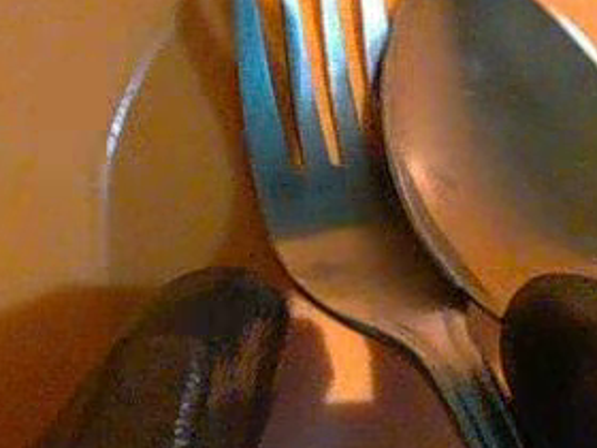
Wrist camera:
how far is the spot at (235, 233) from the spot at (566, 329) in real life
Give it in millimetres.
44
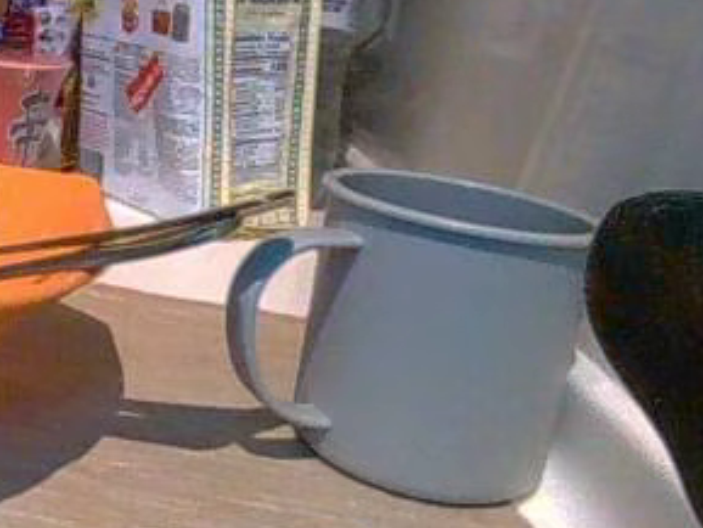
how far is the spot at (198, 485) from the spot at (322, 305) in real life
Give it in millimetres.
61
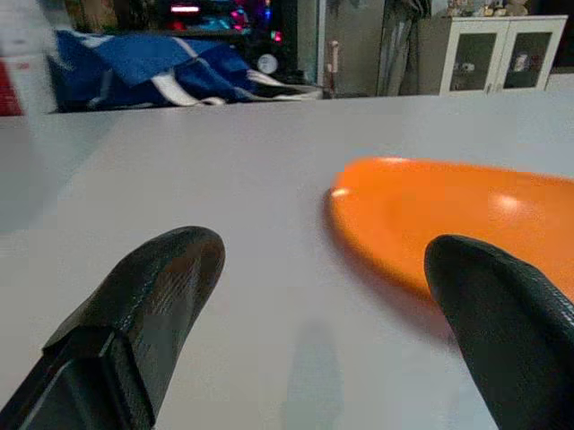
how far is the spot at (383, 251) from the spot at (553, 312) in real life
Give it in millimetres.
165
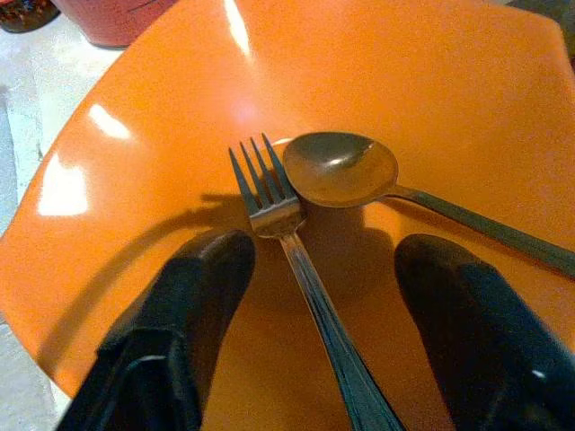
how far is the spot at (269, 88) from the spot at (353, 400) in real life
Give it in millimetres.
140
